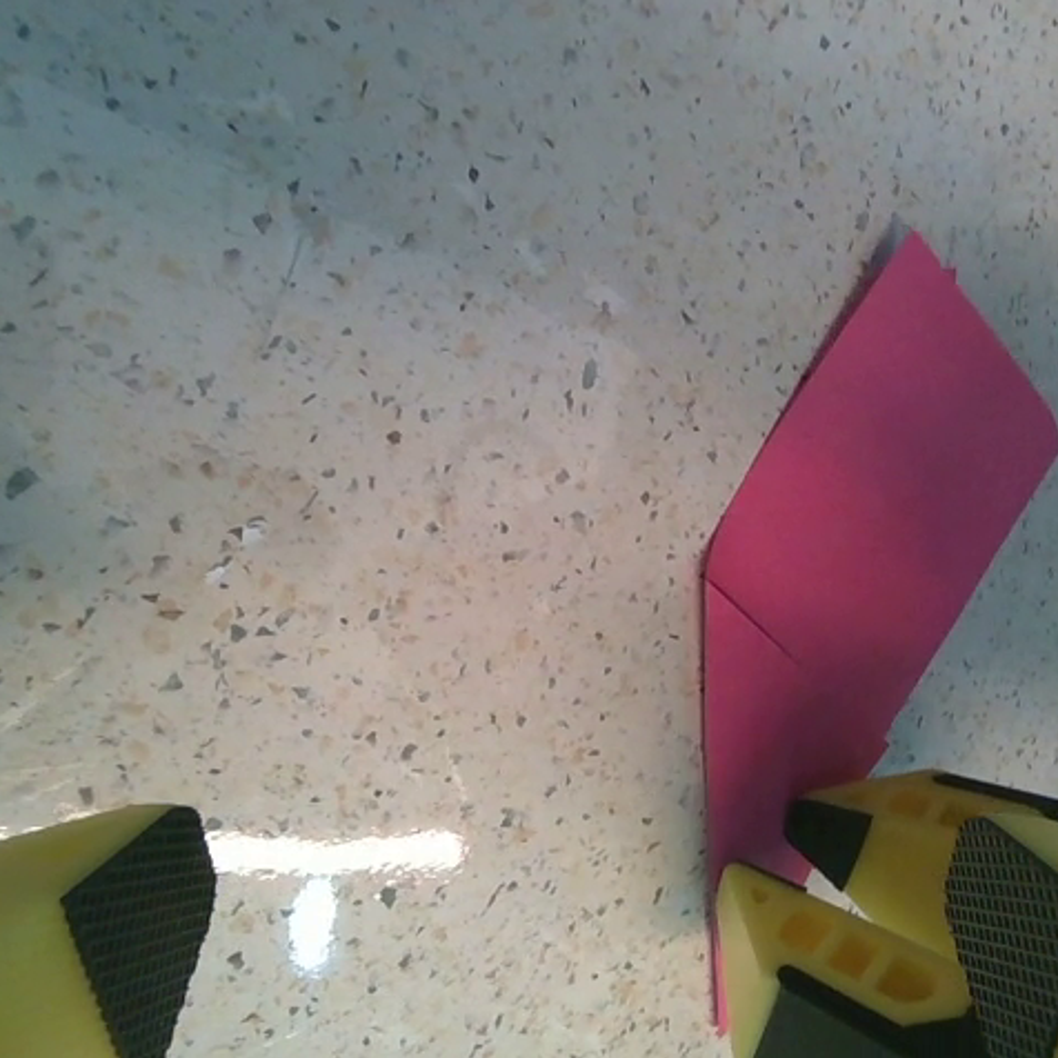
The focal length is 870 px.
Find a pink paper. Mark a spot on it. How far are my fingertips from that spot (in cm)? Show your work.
Where the fingertips would meet: at (578, 850), depth: about 9.3 cm
Pink paper: at (905, 456), depth: about 22.9 cm
Ahead = object depth - fingertip depth = 22.9 - 9.3 = 13.6 cm
Right of the fingertips: about 8.9 cm
Down from the fingertips: about -5.4 cm
Total distance = sqrt(ahead^2 + right^2 + down^2) = sqrt(13.6^2 + 8.9^2 + (-5.4)^2) = 17.1 cm
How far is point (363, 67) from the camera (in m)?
0.130
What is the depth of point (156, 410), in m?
0.123
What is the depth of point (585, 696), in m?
0.180
